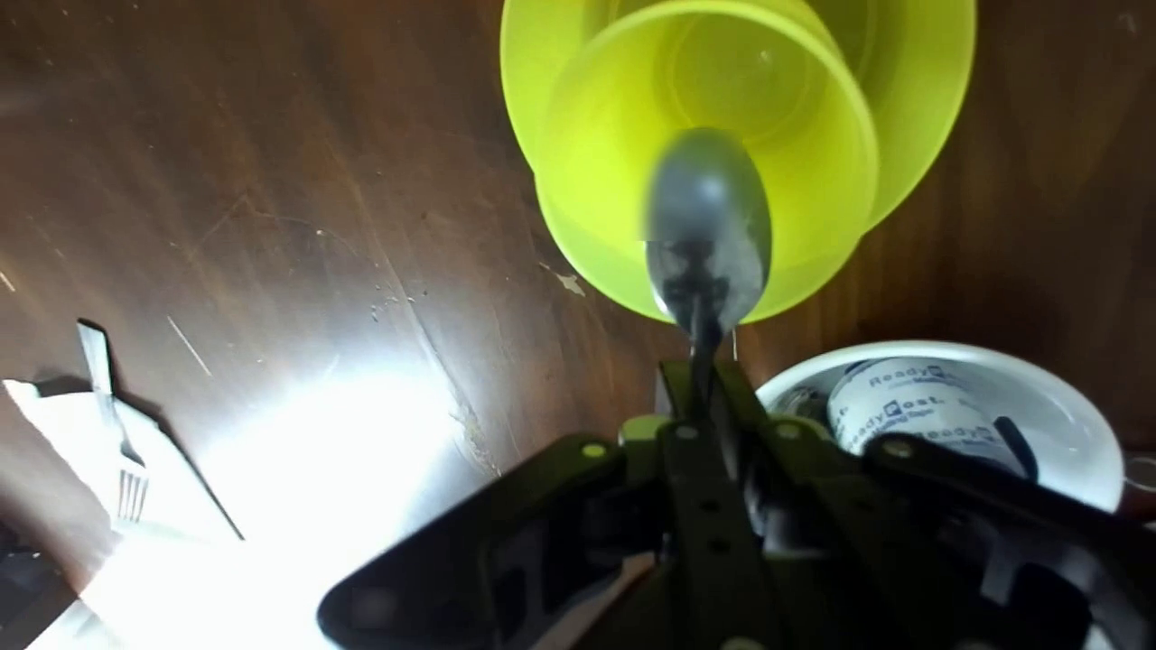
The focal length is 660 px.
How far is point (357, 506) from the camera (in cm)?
46.5
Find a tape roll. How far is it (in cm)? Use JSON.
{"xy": [913, 410], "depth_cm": 22.1}
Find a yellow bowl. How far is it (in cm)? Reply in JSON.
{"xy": [930, 81], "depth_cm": 18.7}
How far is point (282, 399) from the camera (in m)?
0.412
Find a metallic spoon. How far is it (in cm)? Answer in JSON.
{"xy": [710, 244], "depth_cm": 14.4}
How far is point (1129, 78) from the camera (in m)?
0.194
